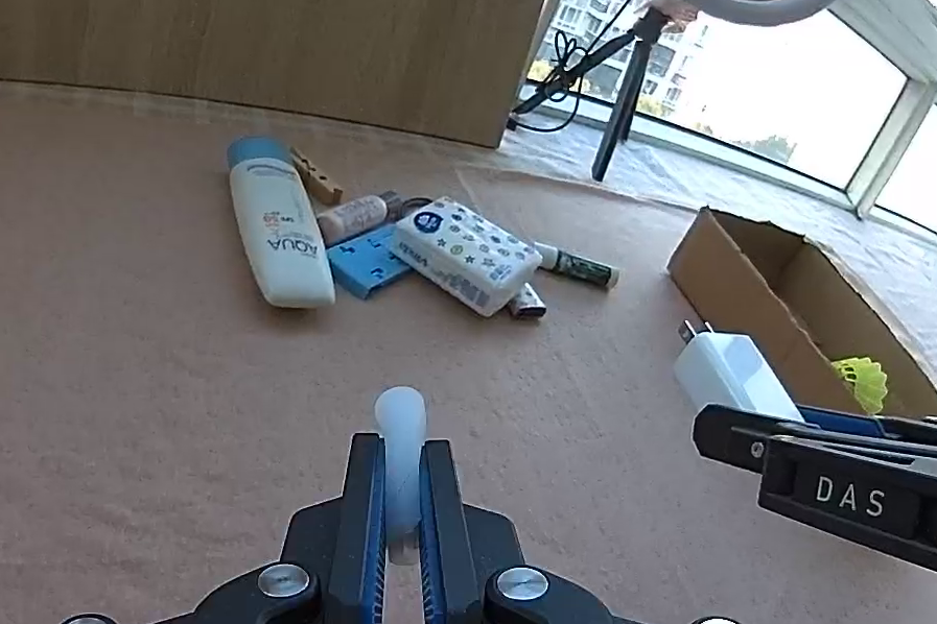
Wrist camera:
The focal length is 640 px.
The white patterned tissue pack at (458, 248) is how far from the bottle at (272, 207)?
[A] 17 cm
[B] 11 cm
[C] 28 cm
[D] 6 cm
[B] 11 cm
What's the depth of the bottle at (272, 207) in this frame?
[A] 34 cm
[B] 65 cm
[A] 34 cm
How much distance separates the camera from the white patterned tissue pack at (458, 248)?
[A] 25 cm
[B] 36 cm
[B] 36 cm
